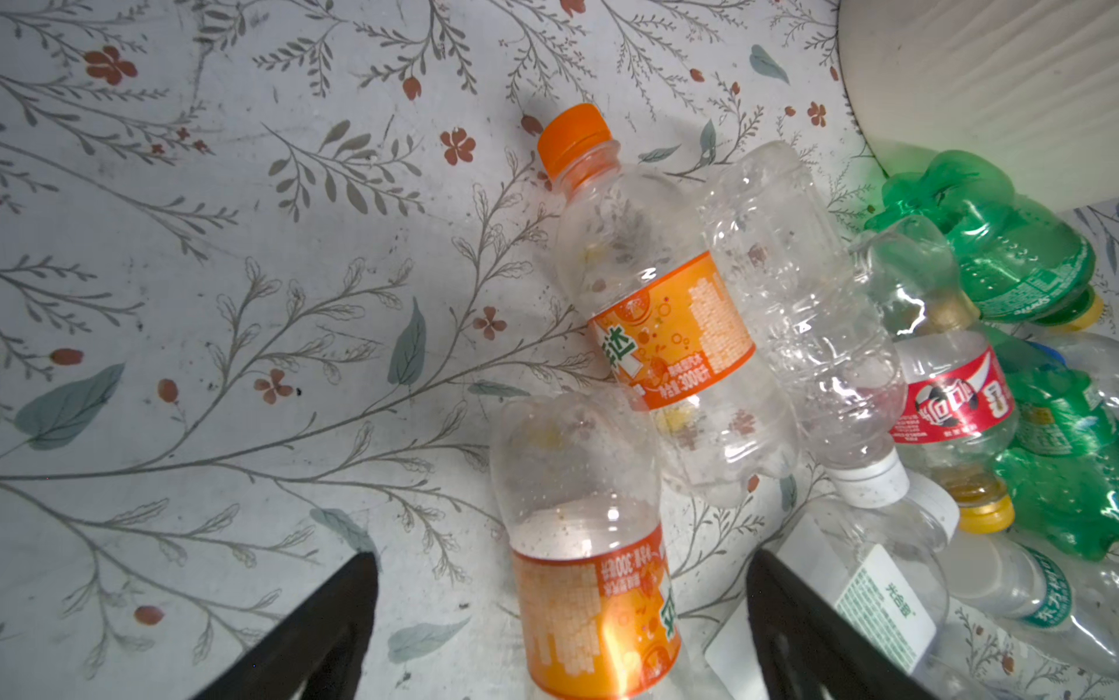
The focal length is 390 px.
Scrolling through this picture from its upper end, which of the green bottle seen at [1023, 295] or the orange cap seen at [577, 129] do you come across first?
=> the orange cap
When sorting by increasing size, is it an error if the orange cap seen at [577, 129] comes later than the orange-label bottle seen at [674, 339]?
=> yes
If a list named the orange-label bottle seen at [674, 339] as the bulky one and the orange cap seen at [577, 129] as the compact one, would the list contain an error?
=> no
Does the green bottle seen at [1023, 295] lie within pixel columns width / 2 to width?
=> yes
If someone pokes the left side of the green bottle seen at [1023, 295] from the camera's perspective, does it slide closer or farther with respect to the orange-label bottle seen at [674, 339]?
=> farther
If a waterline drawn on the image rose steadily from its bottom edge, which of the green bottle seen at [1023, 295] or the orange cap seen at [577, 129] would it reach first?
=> the green bottle
